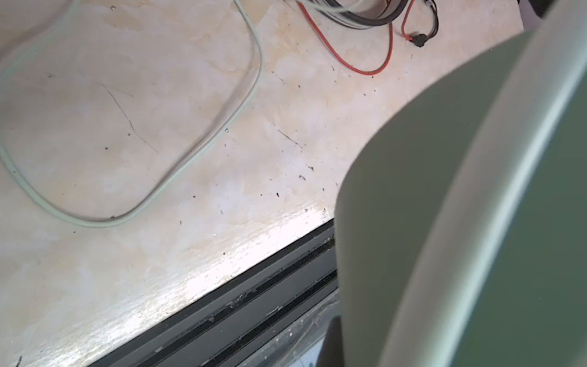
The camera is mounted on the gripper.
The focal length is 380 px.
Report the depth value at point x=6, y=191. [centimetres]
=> Somewhere near 28.9 cm.
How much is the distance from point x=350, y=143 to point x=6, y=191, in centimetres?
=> About 29.1 cm.
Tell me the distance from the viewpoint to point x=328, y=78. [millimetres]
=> Approximately 415 mm.
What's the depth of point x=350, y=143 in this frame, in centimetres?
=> I'd say 43.1 cm.
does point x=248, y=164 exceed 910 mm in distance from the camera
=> no
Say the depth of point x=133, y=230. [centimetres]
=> It's about 32.7 cm away.
